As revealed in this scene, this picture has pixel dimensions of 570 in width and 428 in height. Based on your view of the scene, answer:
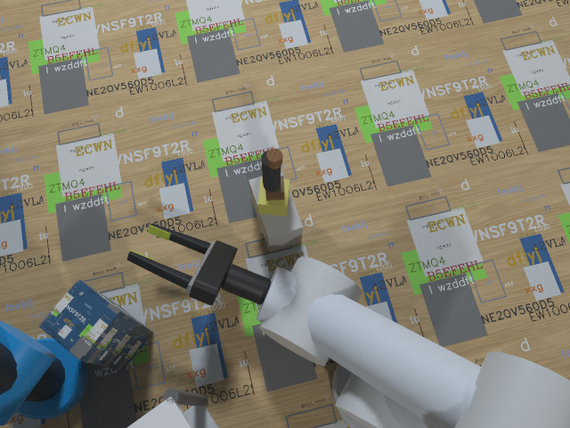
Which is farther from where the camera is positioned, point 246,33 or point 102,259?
point 246,33

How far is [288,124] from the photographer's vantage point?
3.353 feet

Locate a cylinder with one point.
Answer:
(274, 158)

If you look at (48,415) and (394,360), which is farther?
(48,415)

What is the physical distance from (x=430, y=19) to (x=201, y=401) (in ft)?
2.638

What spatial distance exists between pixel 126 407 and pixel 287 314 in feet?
0.963

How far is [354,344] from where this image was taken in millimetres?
715

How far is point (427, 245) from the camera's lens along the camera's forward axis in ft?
3.119

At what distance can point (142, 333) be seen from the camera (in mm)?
849

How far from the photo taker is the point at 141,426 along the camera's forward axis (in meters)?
0.613

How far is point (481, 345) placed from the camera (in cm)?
89.8

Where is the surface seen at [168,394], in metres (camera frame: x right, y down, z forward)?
(-0.126, 0.196, 0.624)

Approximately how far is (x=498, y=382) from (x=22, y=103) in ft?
2.960

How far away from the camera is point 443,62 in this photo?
1.066m

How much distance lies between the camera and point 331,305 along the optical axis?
774 mm

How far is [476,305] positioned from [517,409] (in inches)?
15.16

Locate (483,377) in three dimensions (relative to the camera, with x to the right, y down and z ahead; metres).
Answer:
(0.205, 0.169, 0.592)

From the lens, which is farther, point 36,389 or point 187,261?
point 187,261
